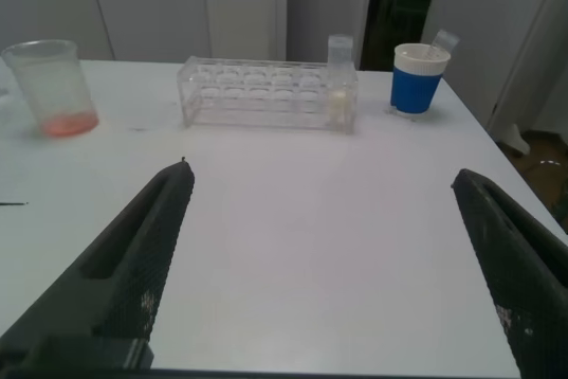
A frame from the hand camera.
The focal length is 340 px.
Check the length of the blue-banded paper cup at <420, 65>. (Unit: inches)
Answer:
4.0 inches.
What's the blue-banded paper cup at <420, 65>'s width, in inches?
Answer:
2.5 inches.
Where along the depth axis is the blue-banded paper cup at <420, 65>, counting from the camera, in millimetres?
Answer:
466 millimetres.
